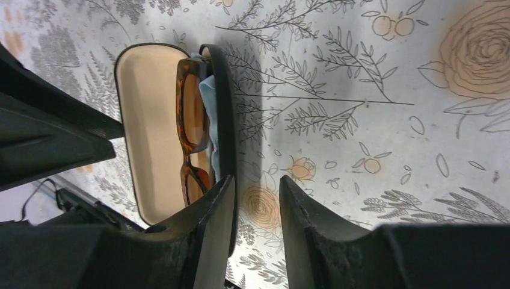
Should you shift left or right to be lined up with the light-blue cloth at 206,87? left
